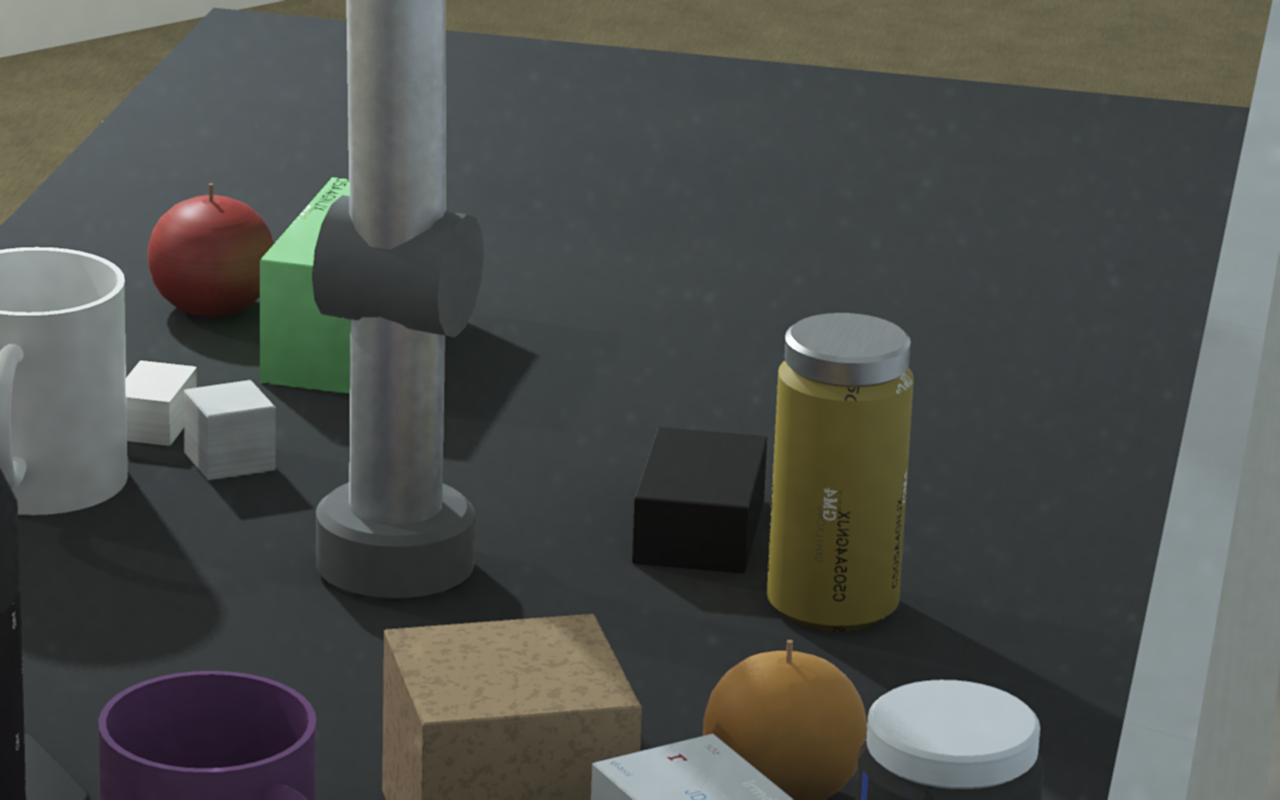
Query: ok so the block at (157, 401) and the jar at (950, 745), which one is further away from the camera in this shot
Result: The block
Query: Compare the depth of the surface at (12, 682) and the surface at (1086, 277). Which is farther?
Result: The surface at (1086, 277)
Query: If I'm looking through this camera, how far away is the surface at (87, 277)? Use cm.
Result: Approximately 211 cm
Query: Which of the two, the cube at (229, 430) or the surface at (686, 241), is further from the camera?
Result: The surface at (686, 241)
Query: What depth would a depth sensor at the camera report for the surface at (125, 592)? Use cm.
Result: Approximately 200 cm
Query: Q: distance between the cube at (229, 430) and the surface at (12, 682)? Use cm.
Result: Approximately 47 cm
